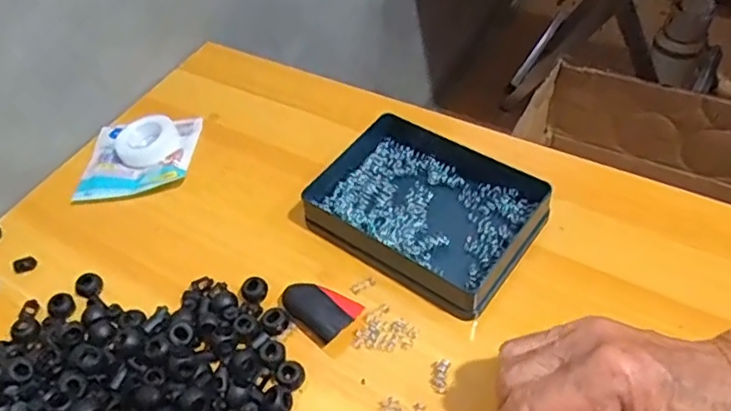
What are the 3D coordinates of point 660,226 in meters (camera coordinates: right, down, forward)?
(0.207, 0.015, 0.413)

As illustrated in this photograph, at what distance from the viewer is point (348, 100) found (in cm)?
52.7

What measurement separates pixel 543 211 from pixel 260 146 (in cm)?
23.6

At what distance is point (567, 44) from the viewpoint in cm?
111.2

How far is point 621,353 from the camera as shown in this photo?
0.26 m

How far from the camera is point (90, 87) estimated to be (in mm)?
517

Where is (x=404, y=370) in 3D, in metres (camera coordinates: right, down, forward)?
(0.024, 0.101, 0.361)

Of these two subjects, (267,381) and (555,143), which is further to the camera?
(555,143)

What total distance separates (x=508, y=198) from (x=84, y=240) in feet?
1.06

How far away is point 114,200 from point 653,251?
40.6 cm

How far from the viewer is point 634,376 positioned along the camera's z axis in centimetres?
25.5

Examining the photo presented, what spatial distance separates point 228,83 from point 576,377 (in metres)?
0.42

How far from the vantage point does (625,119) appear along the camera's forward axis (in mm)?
896

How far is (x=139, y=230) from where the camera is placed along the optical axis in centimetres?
45.3

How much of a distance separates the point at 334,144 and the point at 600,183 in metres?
0.21

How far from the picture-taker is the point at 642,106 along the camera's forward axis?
861mm

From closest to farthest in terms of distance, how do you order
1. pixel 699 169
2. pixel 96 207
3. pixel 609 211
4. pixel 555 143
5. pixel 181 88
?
pixel 609 211
pixel 96 207
pixel 181 88
pixel 699 169
pixel 555 143

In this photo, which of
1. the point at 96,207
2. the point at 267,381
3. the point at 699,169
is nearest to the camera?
the point at 267,381

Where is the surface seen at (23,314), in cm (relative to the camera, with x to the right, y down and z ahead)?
(-23.7, 7.5, 40.8)

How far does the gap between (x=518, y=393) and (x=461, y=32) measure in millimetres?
1528

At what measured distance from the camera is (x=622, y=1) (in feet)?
3.17

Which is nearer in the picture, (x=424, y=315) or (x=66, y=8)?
(x=424, y=315)

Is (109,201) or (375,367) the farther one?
(109,201)
